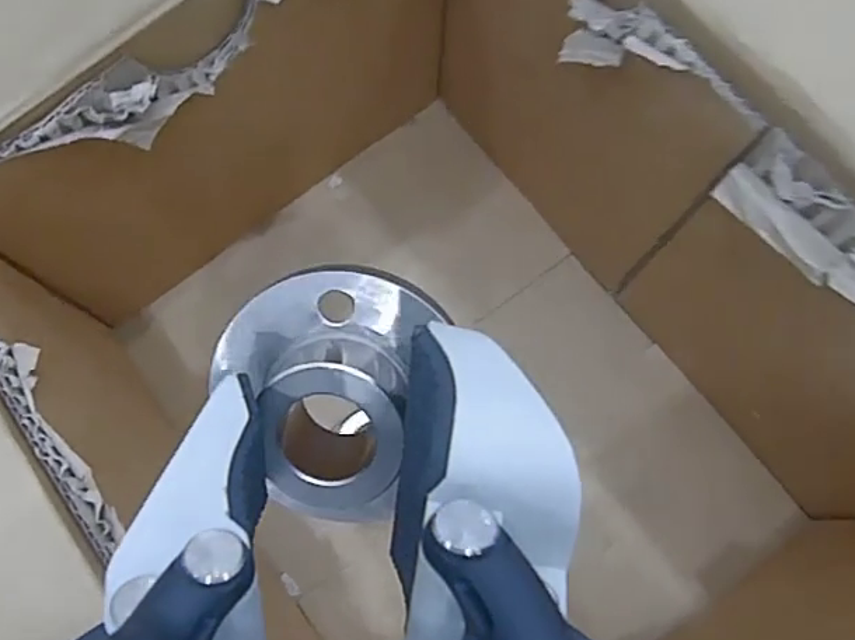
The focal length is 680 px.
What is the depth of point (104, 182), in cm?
26.8
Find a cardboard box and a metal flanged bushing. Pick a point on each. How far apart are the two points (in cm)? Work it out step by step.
Cardboard box: pixel (780, 67), depth ≈ 20.3 cm
Metal flanged bushing: pixel (318, 345), depth ≈ 12.6 cm
Difference across the image ≈ 15.8 cm
Depth difference = 20.3 - 12.6 = 7.7 cm
Straight-line distance = √(difference across the image² + depth difference²) = √(15.8² + 7.7²) = 17.6 cm
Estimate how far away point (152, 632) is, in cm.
7.7
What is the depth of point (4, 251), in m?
0.263
